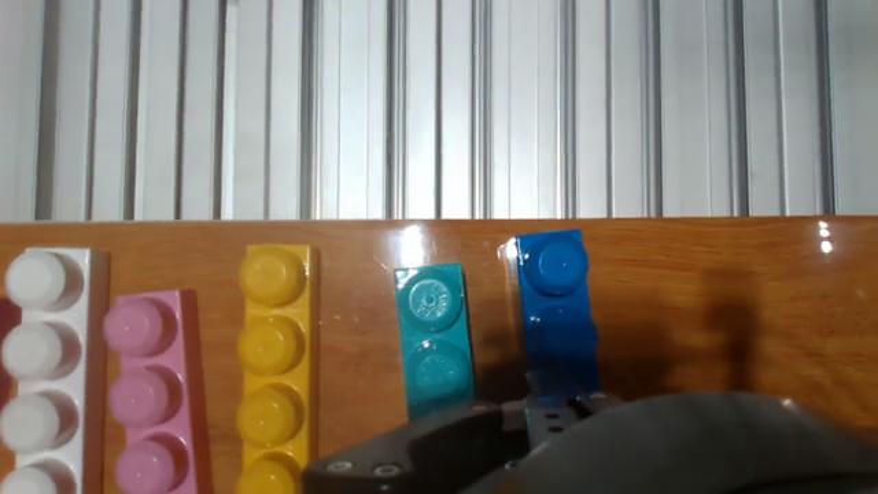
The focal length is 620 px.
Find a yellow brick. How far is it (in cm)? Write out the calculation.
Location: (279, 266)
Edge pixels: (244, 369), (316, 370)
Size in the image = √((316 − 244)² + (370 − 369)²) = 72 px
Real size ≈ 3.5 cm
Depth = focal length × real size ÷ size in the image = 620 × 3.5 ÷ 72 = 30.1 cm
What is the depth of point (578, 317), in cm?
27.1
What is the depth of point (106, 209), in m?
0.32
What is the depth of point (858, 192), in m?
0.33
